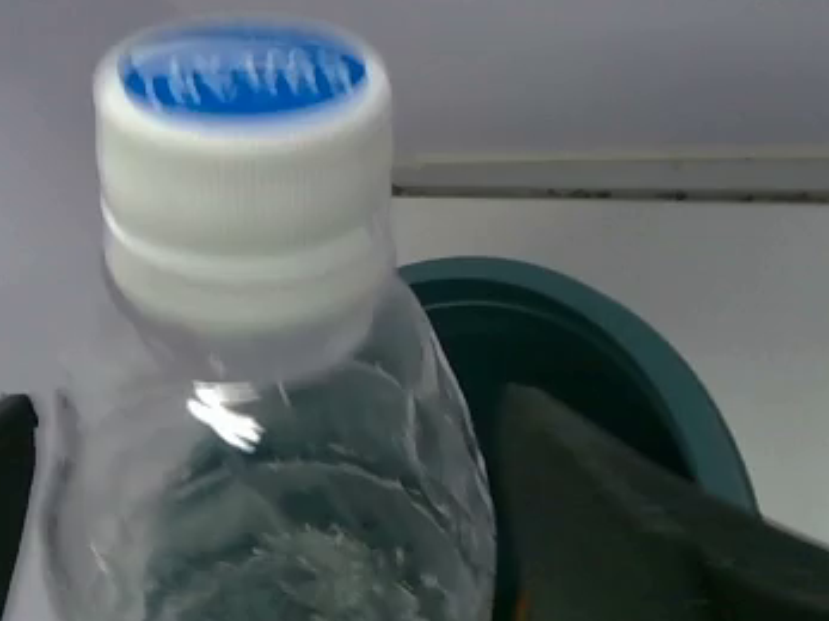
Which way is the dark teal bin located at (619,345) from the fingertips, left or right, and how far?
right 10.2 cm
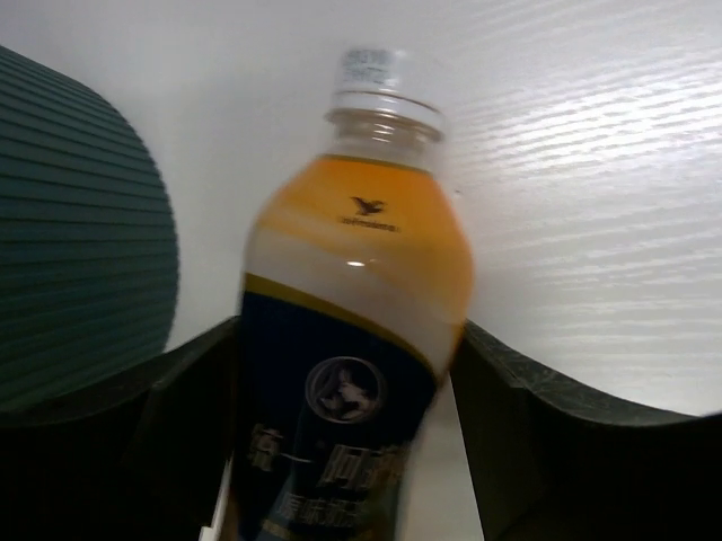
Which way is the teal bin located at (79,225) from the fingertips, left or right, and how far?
left 8.2 cm
